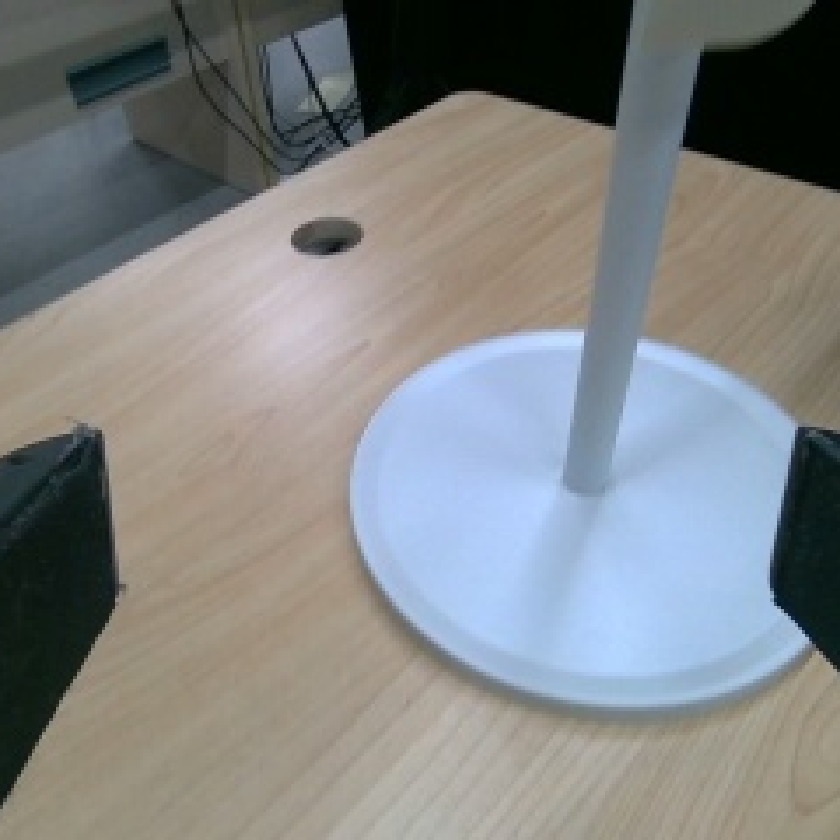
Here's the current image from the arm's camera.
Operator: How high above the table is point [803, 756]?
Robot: 0.0 cm
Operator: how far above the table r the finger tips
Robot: 18.9 cm
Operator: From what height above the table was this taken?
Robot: 27.6 cm
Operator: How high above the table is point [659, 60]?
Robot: 19.1 cm
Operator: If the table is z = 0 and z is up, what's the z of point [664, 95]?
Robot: 18.2 cm
